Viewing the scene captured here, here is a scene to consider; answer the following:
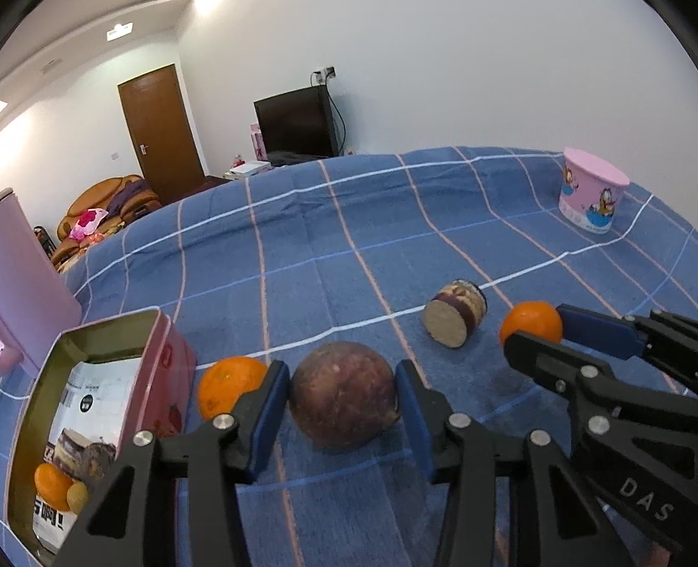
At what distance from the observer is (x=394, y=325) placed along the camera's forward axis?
0.18m

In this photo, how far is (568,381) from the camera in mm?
72

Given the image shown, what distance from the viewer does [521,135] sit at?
78.5 centimetres

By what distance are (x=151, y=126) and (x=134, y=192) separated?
46.91 inches

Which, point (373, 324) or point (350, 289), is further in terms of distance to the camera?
point (350, 289)

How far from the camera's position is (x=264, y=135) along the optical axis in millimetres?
1745

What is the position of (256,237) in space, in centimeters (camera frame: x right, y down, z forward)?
(-9.4, -4.7, 27.5)

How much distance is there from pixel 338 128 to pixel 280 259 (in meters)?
1.47

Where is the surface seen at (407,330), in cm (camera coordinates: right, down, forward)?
(3.8, 3.1, 18.1)

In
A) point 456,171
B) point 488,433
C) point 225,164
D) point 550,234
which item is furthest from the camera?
point 225,164

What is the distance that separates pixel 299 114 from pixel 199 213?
1452 millimetres

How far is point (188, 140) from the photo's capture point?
318.5 centimetres

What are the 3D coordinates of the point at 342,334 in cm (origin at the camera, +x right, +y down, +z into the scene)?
(-0.4, 3.4, 18.4)

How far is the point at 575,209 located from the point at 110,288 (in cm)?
59.6

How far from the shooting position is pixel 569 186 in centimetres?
25.7

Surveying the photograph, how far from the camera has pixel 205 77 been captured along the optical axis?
88.30 inches

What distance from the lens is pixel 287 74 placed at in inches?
58.00

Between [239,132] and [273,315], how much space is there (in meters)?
2.82

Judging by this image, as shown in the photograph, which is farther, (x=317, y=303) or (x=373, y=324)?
(x=317, y=303)

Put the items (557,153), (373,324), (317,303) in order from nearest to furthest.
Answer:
(373,324) < (317,303) < (557,153)

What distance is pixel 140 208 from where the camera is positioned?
2290 millimetres

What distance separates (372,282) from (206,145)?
4044 millimetres
